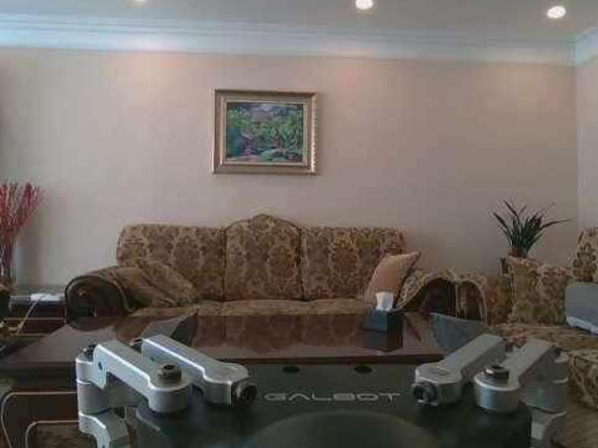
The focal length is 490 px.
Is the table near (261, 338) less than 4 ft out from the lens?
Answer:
No.
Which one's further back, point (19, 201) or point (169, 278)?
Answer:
point (19, 201)
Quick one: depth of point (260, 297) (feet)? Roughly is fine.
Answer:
11
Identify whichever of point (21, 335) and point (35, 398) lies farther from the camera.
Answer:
point (21, 335)
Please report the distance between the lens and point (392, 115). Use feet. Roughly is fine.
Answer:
13
